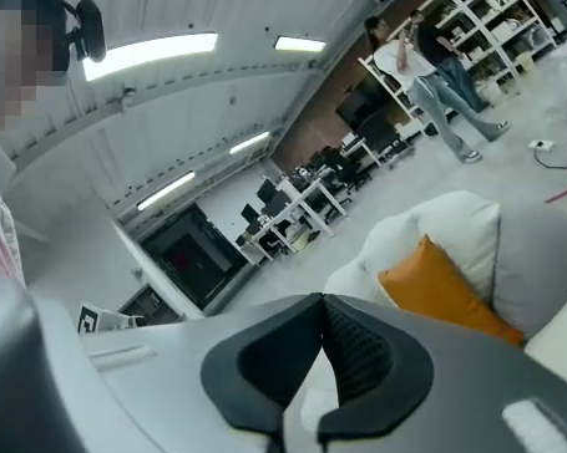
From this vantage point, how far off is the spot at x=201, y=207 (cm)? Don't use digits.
Five hundred forty centimetres
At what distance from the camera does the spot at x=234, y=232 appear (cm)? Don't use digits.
Five hundred fifty centimetres
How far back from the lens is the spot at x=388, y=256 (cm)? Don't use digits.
Fifty-one centimetres
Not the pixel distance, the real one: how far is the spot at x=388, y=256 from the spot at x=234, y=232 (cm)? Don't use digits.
Five hundred twenty-seven centimetres
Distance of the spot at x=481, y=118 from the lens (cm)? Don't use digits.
Ninety-one centimetres
